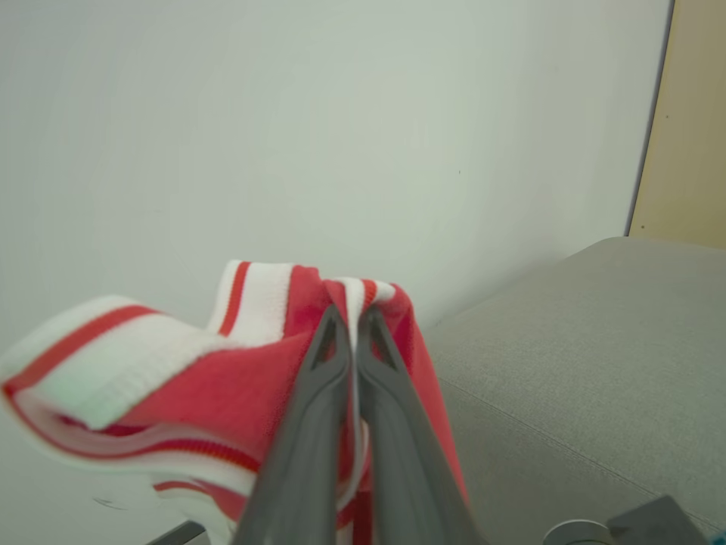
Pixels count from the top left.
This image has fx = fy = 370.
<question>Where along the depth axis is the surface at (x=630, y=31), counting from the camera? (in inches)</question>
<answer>49.8 inches.</answer>
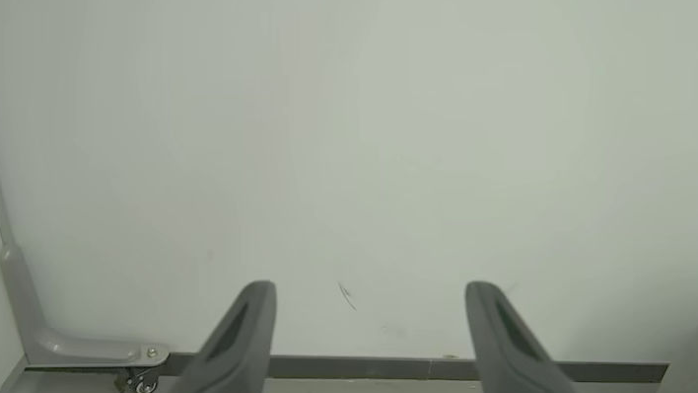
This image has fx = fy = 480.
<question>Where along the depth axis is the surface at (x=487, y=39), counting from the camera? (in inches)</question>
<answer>24.3 inches.</answer>
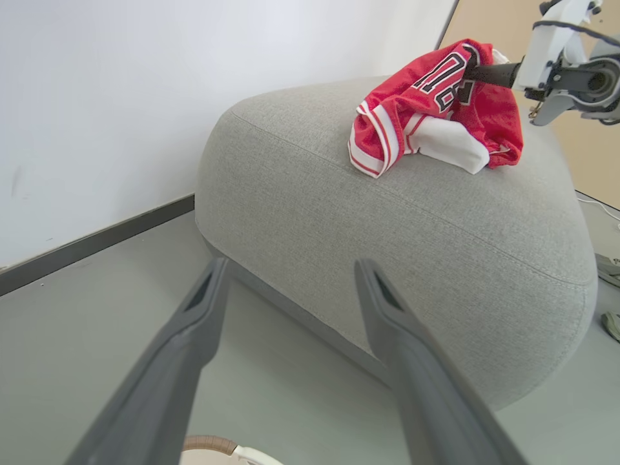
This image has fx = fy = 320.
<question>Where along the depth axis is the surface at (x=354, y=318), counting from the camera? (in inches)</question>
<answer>17.0 inches.</answer>
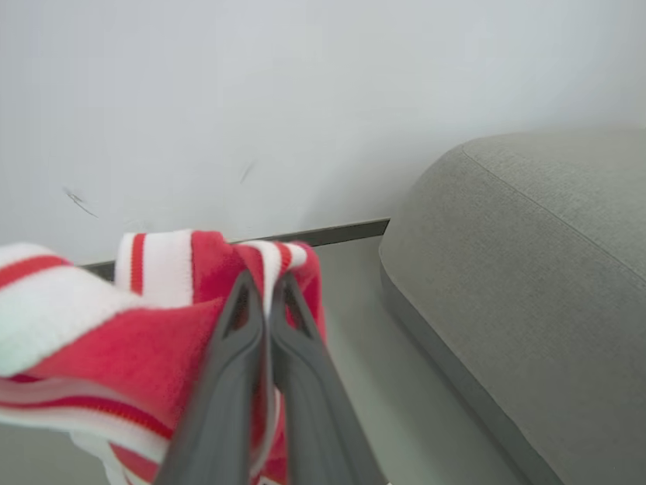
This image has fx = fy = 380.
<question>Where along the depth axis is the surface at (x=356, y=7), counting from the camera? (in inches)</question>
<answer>21.2 inches.</answer>
